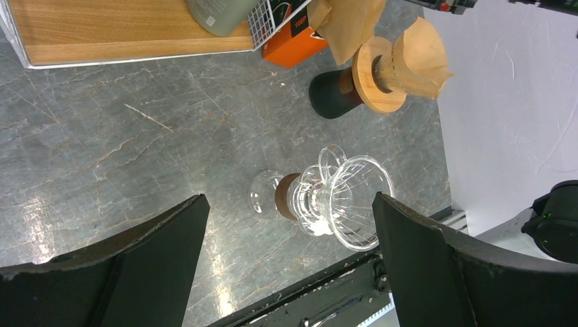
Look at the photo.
How far sideways must you move the gripper to be aligned with the round wooden holder at [384, 102]? right by 14.4 centimetres
lateral offset of the brown filter at [412, 71] from the gripper fingers? right by 15.8 centimetres
Test item: indicate whether the bottle is located left or right of the gripper. left
Along the gripper's axis, how far is the brown filter at [412, 71] ahead of the jaws? around 25.6 centimetres
Compute the distance along the gripper's forward axis from the finger tips to the round wooden holder at [384, 102]. around 28.6 centimetres
Give the depth of the bottle relative to the camera. around 39.6 centimetres
